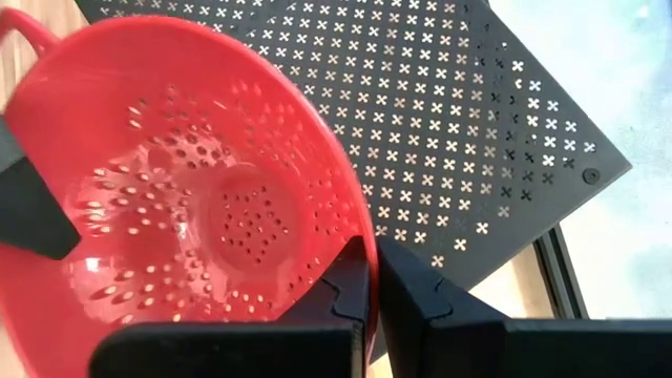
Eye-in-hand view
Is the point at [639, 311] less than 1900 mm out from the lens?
Yep
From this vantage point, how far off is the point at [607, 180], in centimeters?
19.7 cm
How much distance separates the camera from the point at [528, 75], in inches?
8.2 in
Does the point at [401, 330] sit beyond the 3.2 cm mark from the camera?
Yep
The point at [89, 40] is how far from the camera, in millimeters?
107 mm
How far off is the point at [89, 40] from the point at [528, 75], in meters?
0.221 m
